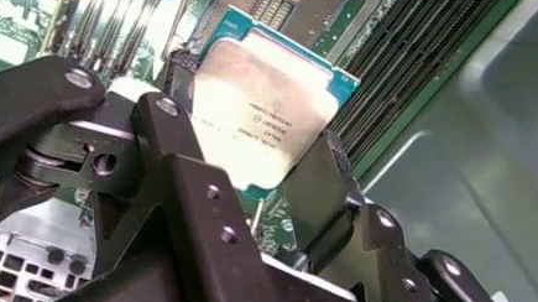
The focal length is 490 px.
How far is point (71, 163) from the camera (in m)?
0.10
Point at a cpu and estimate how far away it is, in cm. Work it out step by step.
Pixel: (271, 110)
Edge pixels: (196, 72), (312, 142)
Apparent size = sqrt((312 - 196)^2 + (142 - 72)^2) = 135 px
True size ≈ 4.2 cm
Distance = focal length * true size / apparent size = 490 * 4.2 / 135 = 15.2 cm
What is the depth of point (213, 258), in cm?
7.2
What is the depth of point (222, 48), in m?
0.14
